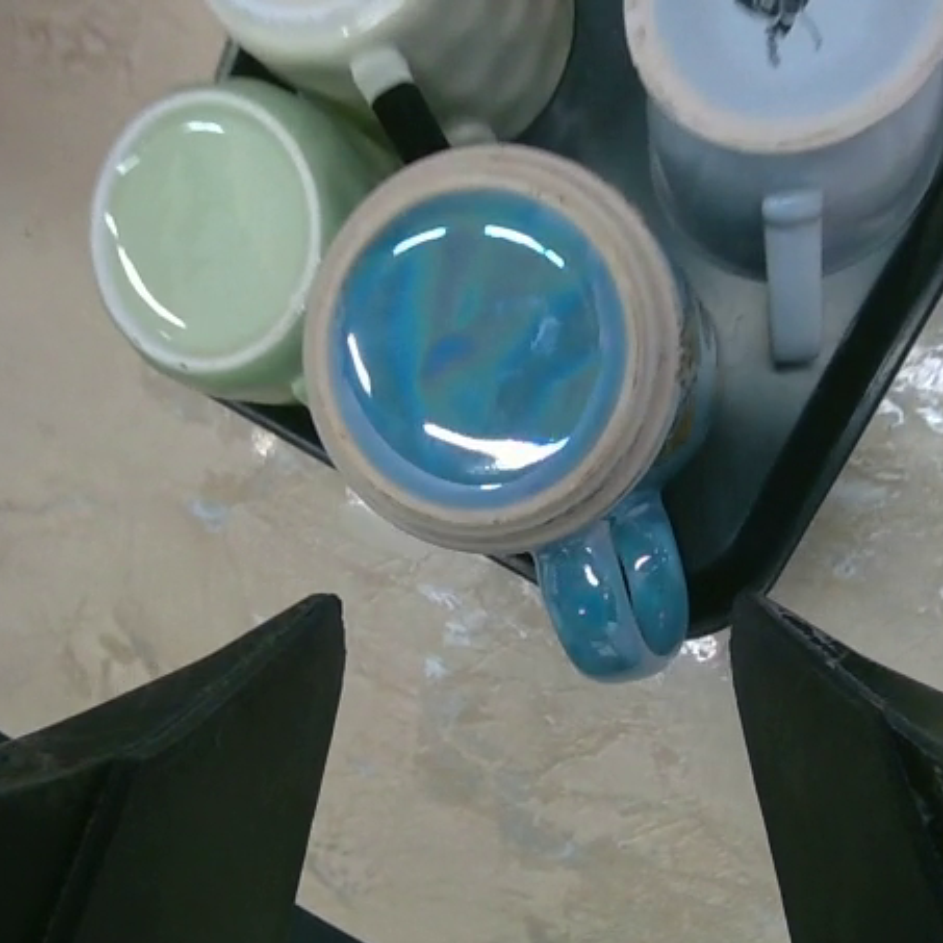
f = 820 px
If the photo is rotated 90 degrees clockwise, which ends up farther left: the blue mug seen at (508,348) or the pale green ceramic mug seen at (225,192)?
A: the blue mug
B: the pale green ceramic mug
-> A
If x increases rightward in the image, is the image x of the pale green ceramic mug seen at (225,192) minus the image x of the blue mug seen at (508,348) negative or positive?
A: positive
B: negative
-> B
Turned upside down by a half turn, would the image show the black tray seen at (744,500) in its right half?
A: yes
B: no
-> B
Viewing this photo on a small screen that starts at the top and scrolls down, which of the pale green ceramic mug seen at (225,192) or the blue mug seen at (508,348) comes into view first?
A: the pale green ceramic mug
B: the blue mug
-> A
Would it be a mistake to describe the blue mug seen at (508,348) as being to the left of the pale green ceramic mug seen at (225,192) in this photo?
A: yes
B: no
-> A
